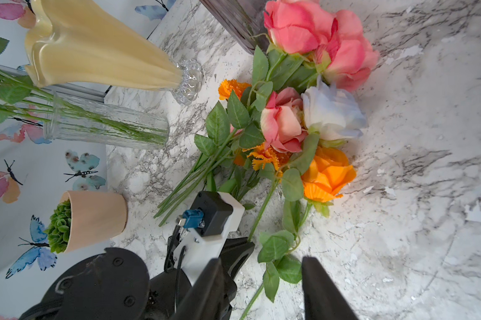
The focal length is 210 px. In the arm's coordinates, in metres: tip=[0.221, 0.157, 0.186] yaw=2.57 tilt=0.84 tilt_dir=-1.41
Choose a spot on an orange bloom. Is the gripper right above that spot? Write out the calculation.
Orange bloom: pixel (330, 173)
Going straight down, the gripper lands at: (355, 217)
Error right in the image: about -0.010 m
Error up in the image: about 0.046 m
Image right, in the arm's axes = (cos(yaw), sin(yaw)) = (cos(2.57), sin(2.57)) = (-0.841, 0.541)
Image up, in the arm's axes = (-sin(yaw), cos(yaw)) = (-0.541, -0.841)
Move = error right * image right + error up * image up = -0.010 * (-0.841, 0.541) + 0.046 * (-0.541, -0.841) = (-0.016, -0.044) m
New position = tip + move = (0.221, 0.157) + (-0.016, -0.044) = (0.205, 0.113) m
Distance to move = sqrt((-0.016)^2 + (-0.044)^2) = 0.047 m
Lined up (within 0.02 m)? 0.047 >= 0.02, so no
